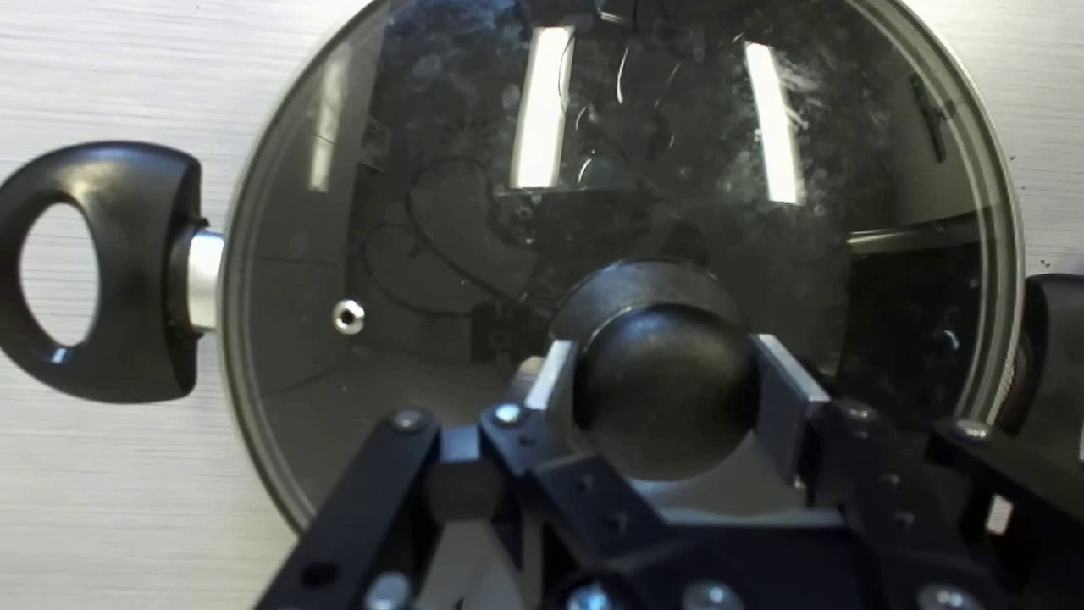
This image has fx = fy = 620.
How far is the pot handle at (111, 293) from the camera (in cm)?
20.4
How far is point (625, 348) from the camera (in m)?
0.149
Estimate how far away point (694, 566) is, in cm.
7.8
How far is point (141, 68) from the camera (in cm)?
28.0
